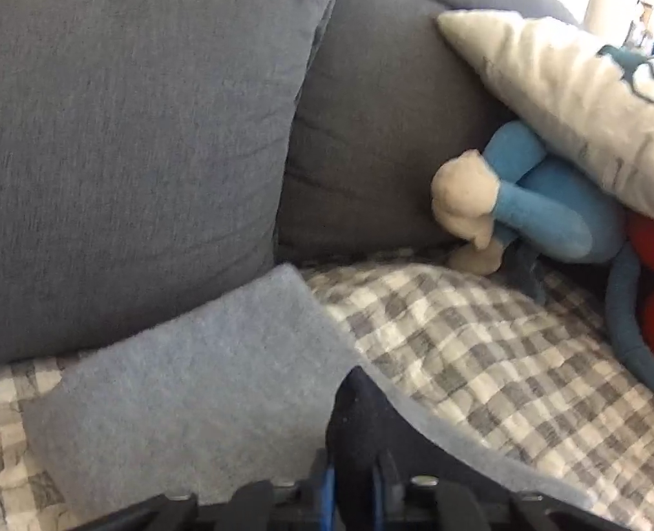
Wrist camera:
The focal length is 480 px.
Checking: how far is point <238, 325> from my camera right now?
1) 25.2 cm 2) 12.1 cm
1) 25.2 cm
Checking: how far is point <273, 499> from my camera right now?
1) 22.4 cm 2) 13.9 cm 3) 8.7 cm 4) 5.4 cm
3) 8.7 cm
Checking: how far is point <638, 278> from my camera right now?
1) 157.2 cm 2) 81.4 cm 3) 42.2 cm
3) 42.2 cm
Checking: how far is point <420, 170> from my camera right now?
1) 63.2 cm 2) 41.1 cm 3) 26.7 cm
2) 41.1 cm
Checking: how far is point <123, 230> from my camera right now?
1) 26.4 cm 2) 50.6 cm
1) 26.4 cm
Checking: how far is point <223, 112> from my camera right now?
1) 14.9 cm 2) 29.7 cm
2) 29.7 cm
